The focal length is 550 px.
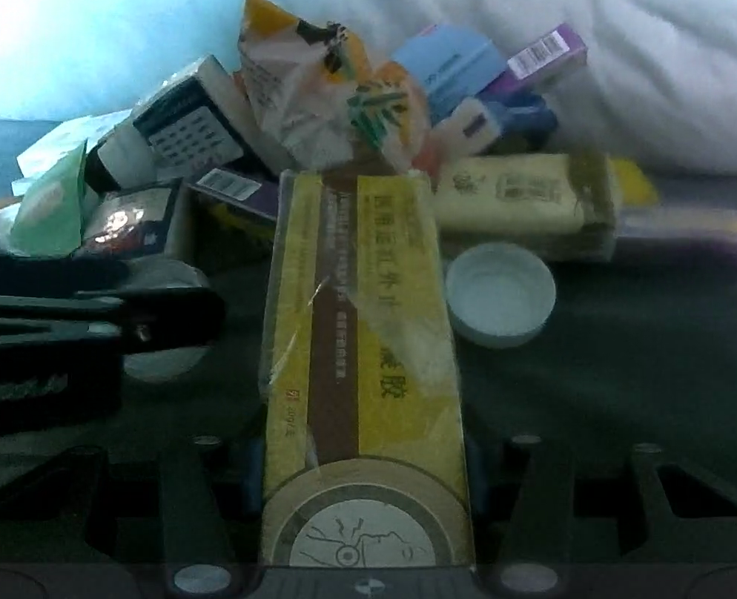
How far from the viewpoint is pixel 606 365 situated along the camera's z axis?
181 millimetres

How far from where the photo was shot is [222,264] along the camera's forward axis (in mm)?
241

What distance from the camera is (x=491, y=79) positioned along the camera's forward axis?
0.28 meters

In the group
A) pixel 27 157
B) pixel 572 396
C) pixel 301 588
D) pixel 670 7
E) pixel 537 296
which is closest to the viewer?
pixel 301 588

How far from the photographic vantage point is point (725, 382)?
0.17m

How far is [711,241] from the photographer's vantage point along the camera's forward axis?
208 millimetres

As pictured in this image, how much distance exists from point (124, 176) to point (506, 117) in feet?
0.64

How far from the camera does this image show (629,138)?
0.30 m

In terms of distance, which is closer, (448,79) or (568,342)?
(568,342)

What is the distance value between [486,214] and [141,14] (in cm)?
37.2

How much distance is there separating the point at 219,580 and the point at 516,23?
0.36 meters

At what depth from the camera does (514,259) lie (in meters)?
0.21

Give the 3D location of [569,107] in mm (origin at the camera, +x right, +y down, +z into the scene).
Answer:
(116, -110, 295)

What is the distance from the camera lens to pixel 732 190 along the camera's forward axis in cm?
27.6

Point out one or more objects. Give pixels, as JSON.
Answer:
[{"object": "long yellow box", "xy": [357, 339]}]

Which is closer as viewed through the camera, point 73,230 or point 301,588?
point 301,588

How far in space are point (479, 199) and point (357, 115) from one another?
0.196 ft

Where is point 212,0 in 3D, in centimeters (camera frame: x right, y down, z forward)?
(-12.6, -24.1, 39.4)
